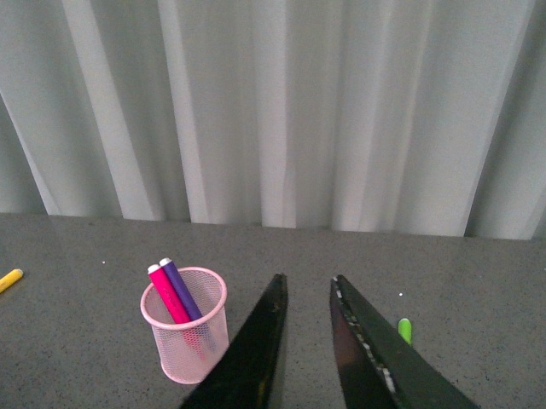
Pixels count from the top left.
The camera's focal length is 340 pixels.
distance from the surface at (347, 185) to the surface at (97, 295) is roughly 44.1 cm
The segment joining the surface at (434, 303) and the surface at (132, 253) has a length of 48.4 cm.
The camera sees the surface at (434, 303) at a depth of 47.1 cm.
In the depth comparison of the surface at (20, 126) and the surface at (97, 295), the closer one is the surface at (97, 295).
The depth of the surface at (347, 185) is 61.0 cm.
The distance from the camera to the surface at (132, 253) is 58.3 cm.
